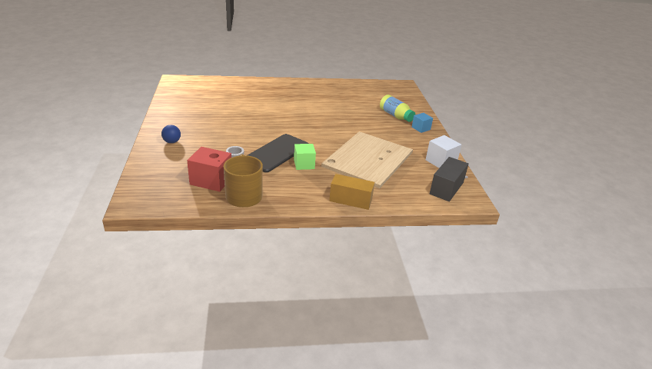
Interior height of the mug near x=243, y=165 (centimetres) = 7.0
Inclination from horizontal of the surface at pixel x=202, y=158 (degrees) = 1
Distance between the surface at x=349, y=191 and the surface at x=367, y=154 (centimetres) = 19.8
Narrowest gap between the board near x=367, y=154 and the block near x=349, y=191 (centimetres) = 4.5
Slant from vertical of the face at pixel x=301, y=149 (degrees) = 89
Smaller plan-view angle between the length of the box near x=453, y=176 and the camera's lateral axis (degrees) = 58
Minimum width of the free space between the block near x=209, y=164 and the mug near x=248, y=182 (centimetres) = 1.4
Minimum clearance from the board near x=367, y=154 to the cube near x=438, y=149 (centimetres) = 3.8
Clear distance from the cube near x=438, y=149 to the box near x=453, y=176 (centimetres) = 2.4
